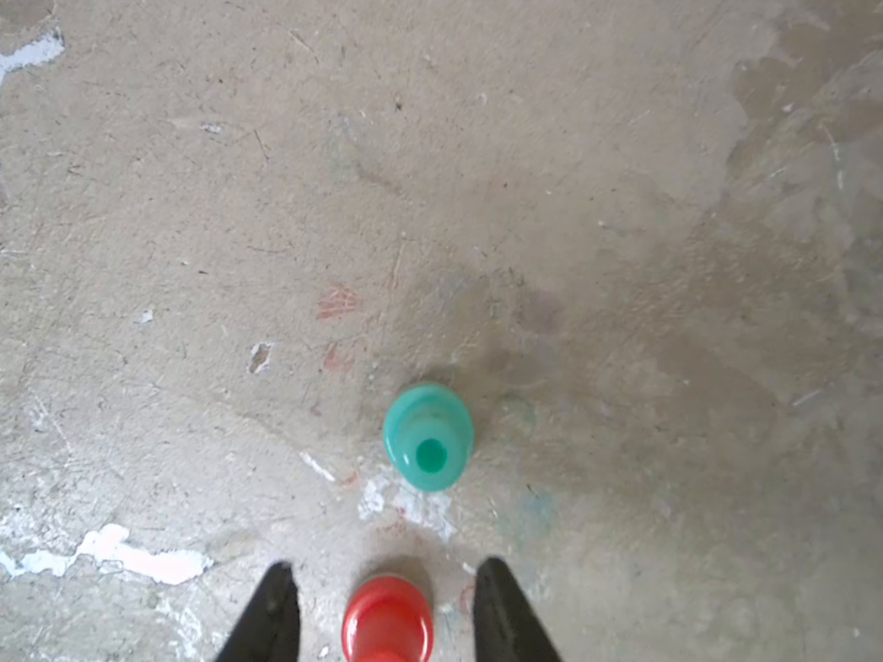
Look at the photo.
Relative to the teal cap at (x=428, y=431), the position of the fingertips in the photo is lower.
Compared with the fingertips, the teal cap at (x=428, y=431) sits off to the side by 0.01m to the right.
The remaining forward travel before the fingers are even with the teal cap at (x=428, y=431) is 0.05m.
